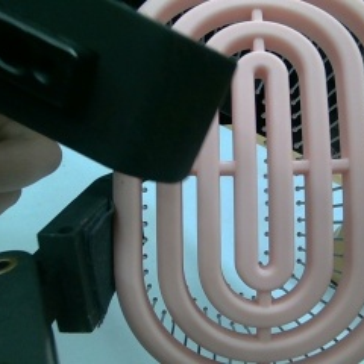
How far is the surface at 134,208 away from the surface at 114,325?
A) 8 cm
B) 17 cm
B) 17 cm
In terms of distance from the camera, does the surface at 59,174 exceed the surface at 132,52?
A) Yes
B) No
A) Yes
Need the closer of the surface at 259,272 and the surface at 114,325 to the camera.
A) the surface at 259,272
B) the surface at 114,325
A) the surface at 259,272
